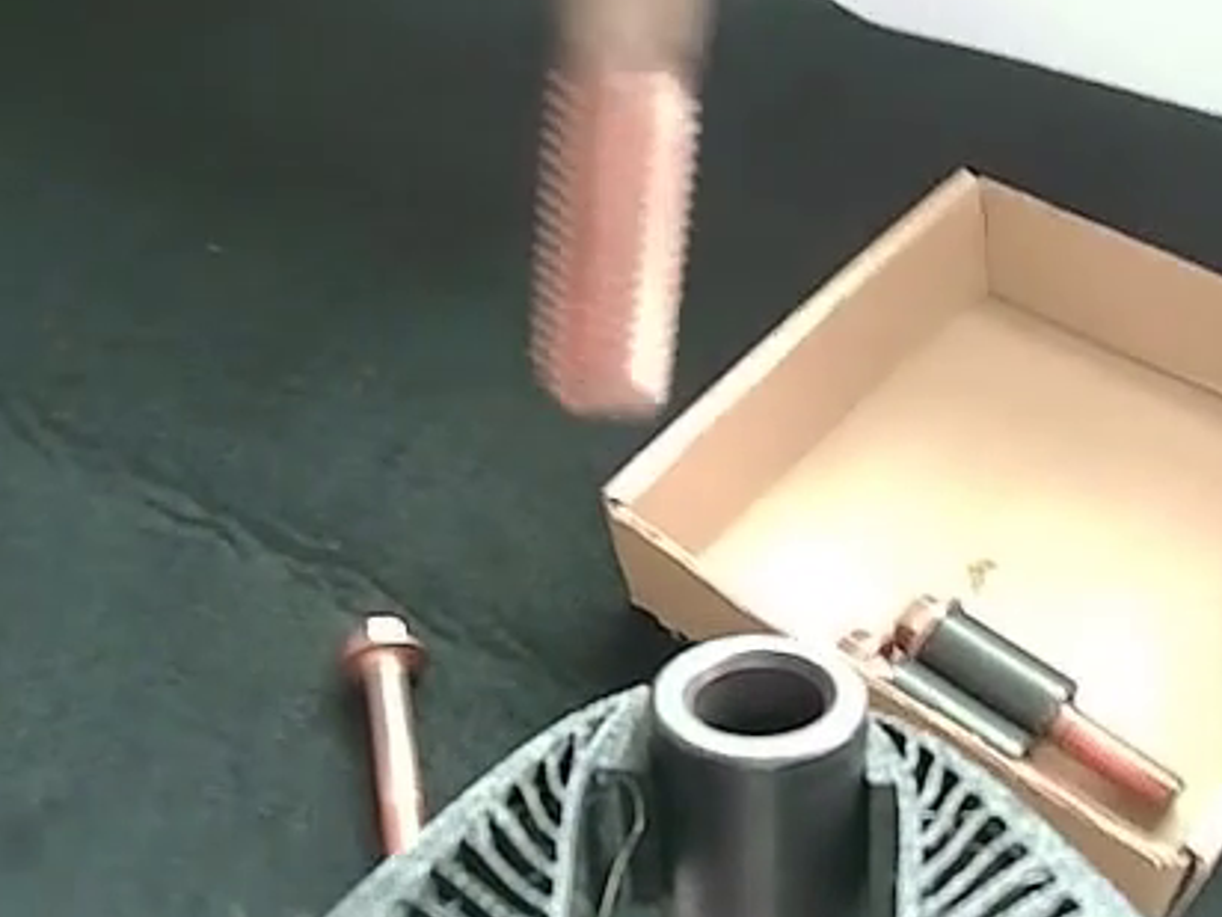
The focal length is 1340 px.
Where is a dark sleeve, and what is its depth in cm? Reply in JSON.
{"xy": [760, 859], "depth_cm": 11.8}
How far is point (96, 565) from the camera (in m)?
0.37
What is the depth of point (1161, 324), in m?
0.38
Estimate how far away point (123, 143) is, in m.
0.49
